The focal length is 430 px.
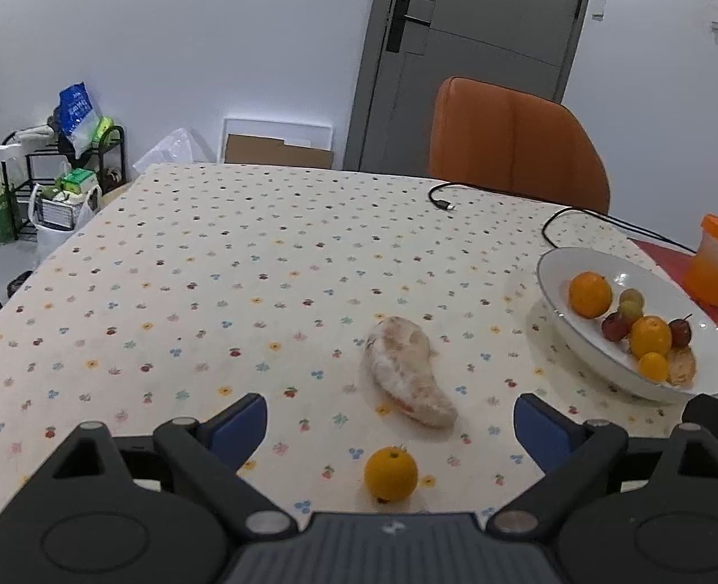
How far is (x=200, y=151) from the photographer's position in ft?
5.00

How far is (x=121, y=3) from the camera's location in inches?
48.46

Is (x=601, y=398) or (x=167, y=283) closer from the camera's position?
(x=601, y=398)

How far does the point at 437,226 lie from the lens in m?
0.45

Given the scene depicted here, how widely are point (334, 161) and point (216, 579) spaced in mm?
1750

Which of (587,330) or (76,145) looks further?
(76,145)

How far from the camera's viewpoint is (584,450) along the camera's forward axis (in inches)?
3.06

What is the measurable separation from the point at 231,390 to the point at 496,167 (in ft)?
2.13

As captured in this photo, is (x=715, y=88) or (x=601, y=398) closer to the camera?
(x=601, y=398)

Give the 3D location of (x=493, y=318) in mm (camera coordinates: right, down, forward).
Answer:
(104, 20, 314)

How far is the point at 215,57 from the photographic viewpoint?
4.691 feet

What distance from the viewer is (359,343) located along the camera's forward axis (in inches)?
10.77

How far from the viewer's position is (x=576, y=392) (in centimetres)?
25.3

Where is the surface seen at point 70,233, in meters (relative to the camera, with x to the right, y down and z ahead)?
(-1.066, -0.217, 1.283)

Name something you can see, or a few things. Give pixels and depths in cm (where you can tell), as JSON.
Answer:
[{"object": "dotted tablecloth", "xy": [199, 272], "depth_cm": 31.4}, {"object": "white plate", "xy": [562, 317]}]

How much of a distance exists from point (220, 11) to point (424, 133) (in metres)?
0.99

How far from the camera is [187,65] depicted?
1.43m

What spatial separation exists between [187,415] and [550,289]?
10.97 inches
